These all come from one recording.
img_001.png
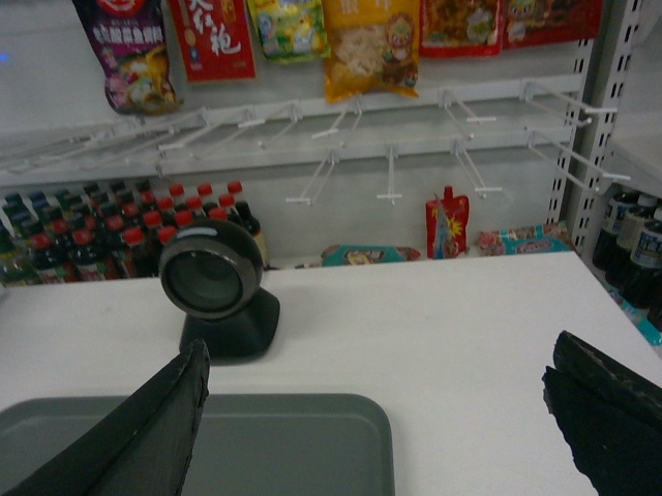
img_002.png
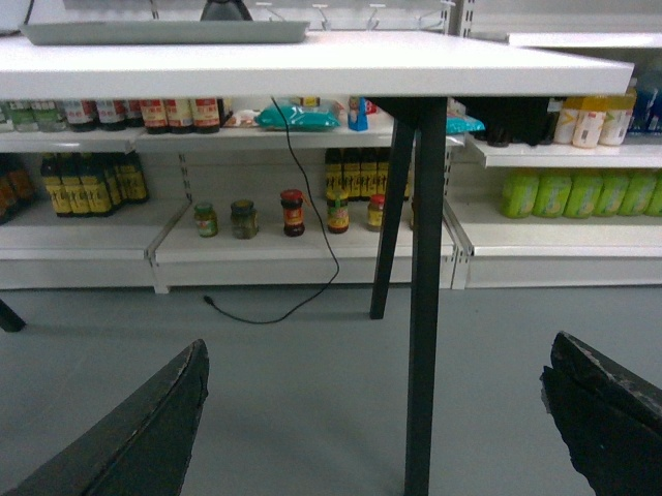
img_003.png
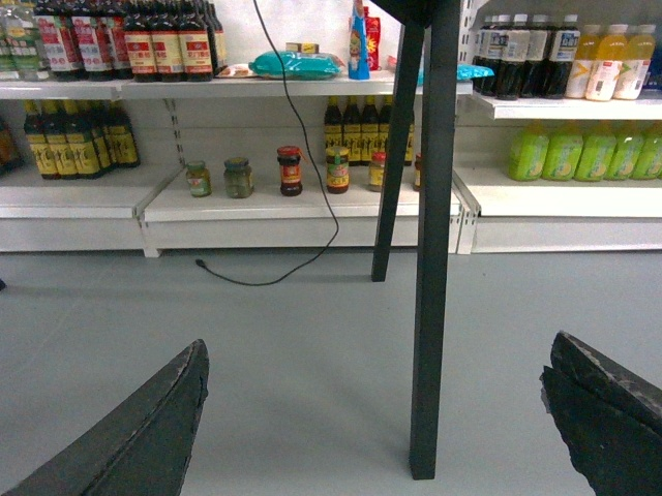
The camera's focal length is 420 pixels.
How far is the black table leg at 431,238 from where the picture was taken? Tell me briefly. Roughly 56.2 centimeters.
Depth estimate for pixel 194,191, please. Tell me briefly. Maybe 122.9 centimeters.
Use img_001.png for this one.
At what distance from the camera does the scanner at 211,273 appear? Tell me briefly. Roughly 38.2 centimeters from the viewpoint.
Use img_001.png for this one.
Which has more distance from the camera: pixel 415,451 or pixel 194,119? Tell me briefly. pixel 194,119
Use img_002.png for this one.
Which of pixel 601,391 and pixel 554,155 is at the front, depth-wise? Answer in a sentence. That's pixel 601,391.
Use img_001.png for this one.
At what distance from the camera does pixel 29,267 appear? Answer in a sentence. It's 82.9 centimeters away.
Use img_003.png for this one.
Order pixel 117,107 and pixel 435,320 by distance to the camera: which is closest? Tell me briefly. Should be pixel 435,320.
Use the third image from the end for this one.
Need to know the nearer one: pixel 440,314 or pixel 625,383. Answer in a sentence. I'd say pixel 625,383.
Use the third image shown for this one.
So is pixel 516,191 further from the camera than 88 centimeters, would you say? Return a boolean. true
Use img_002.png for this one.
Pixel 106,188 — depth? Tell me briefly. Somewhere near 139.9 centimeters.
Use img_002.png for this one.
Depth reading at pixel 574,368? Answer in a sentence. The camera is 8.7 centimeters from pixel 574,368.
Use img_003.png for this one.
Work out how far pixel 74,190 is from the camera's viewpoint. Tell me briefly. 126.6 centimeters or so.
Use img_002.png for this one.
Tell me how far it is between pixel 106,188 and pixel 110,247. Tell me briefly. ~27.6 centimeters
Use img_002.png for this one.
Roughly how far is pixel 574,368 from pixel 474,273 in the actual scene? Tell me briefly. Roughly 128.2 centimeters in a straight line.
